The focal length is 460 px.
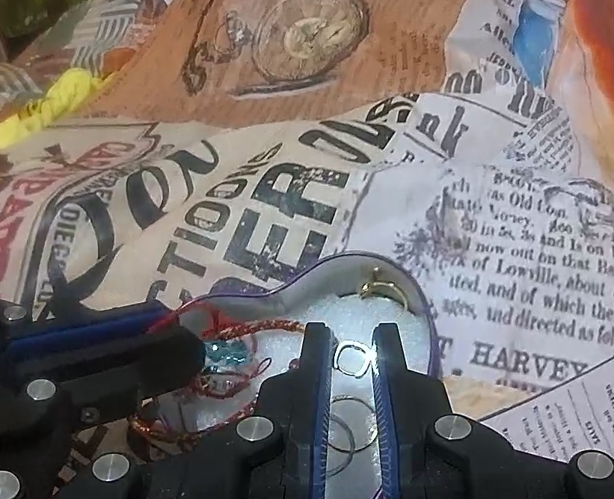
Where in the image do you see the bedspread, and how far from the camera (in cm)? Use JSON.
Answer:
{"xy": [545, 194], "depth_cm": 20.5}

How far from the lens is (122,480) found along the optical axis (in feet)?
0.22

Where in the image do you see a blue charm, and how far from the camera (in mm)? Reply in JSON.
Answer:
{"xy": [226, 354], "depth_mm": 164}

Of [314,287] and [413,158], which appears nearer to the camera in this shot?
[314,287]

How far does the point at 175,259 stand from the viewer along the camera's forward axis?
0.21m

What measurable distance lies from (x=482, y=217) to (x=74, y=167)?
1.001 feet

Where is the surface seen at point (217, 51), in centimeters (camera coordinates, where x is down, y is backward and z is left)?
(-21.0, -45.9, 9.9)

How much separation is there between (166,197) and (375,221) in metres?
0.14

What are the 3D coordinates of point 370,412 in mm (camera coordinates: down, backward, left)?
(53, -141, -20)

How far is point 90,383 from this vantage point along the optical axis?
10.0 cm

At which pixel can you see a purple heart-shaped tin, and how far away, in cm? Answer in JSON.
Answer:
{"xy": [418, 293], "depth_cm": 16.5}

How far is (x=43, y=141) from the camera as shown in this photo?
0.40m

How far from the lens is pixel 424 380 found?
9.9 cm

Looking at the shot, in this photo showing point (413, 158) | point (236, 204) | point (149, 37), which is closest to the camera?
point (236, 204)

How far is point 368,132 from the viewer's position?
264 millimetres

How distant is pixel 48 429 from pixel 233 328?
93mm

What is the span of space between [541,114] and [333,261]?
225 millimetres

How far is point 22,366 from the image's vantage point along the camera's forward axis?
0.326 feet

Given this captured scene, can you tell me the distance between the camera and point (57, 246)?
0.834 ft
